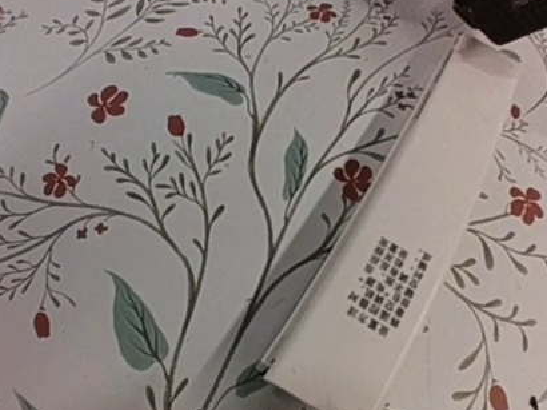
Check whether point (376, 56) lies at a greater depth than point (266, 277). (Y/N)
Y
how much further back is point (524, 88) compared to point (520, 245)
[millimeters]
38 mm
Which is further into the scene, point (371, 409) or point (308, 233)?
Point (308, 233)
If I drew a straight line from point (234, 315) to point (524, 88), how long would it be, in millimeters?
172 mm
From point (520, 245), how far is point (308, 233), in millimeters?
83 mm
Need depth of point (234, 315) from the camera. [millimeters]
133 mm
